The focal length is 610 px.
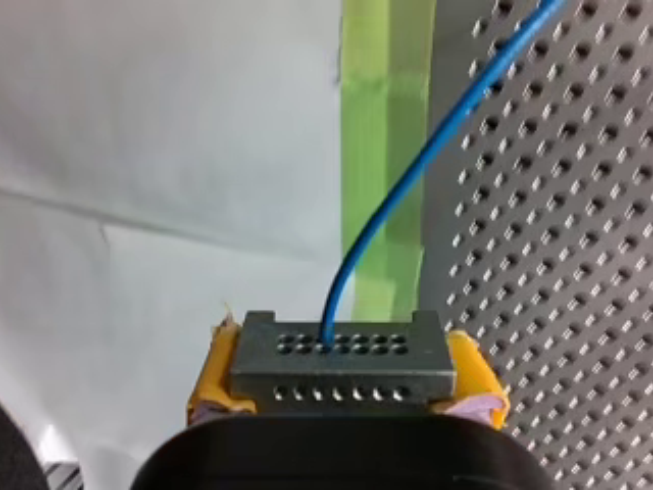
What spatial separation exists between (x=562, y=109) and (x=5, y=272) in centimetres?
43.3

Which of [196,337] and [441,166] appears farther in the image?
[196,337]

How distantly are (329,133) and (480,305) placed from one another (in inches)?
5.48

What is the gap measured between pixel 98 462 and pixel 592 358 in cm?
45.6

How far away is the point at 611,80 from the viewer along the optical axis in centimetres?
30.9

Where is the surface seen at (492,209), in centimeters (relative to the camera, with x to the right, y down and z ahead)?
(9.5, -2.0, 35.1)

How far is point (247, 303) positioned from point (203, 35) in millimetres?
178

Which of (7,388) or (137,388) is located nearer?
(137,388)

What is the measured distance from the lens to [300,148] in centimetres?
37.4

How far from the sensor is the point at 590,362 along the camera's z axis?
0.367 m

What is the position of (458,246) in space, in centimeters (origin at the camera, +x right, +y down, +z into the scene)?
(7.9, 0.1, 36.6)

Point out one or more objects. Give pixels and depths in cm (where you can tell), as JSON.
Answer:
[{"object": "connector", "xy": [341, 358]}, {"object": "green tape", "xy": [388, 154], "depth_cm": 35.8}, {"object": "blue cable", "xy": [409, 172]}, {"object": "white sheet", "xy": [105, 154], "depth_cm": 42.4}]

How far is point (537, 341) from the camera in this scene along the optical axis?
37.3 centimetres

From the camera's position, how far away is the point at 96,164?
429 millimetres

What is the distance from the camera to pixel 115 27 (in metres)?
0.385

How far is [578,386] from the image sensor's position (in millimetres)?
375

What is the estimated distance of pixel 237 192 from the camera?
401 mm

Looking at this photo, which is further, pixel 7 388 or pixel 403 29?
pixel 7 388
